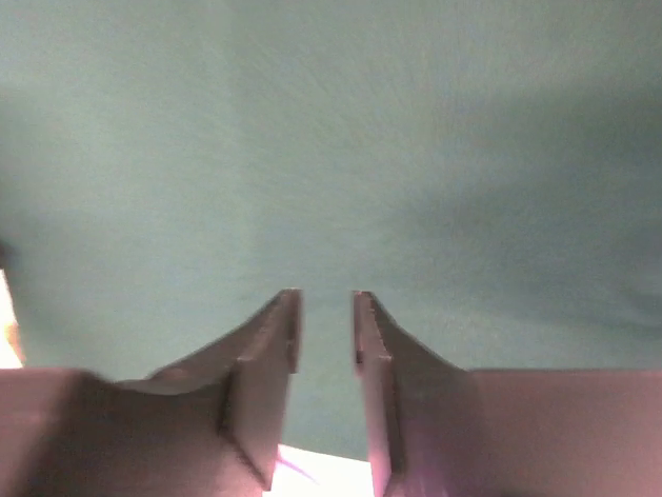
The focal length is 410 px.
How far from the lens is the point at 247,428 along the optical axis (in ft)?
0.314

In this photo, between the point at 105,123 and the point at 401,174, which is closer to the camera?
the point at 401,174

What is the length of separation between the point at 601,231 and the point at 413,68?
12.0cm

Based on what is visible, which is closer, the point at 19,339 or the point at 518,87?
the point at 518,87

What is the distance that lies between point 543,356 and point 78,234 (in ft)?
1.012

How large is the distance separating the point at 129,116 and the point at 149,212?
2.28 inches

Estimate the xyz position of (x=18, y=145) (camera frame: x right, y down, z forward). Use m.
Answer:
(-0.206, -0.068, 0.274)

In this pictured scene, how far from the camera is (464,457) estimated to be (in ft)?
0.142

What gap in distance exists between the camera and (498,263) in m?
0.217

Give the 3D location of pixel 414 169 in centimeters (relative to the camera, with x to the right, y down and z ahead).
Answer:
(4.3, -4.1, 21.2)

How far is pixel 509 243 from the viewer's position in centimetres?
21.1

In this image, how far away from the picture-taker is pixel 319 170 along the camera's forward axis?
22.4 cm

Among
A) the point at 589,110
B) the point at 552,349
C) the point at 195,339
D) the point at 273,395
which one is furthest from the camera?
the point at 195,339

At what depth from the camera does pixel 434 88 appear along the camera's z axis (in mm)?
195

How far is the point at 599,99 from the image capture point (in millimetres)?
176

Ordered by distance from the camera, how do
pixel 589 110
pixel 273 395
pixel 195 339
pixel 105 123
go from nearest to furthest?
pixel 273 395 → pixel 589 110 → pixel 105 123 → pixel 195 339

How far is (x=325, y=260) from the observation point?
246mm

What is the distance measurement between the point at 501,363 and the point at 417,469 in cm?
19.8

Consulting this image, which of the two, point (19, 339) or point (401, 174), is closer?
point (401, 174)

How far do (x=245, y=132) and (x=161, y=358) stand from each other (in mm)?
184

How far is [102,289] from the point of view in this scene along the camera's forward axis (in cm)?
30.0

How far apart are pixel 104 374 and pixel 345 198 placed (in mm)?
255

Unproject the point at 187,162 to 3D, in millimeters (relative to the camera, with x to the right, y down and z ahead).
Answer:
(-83, -50, 241)
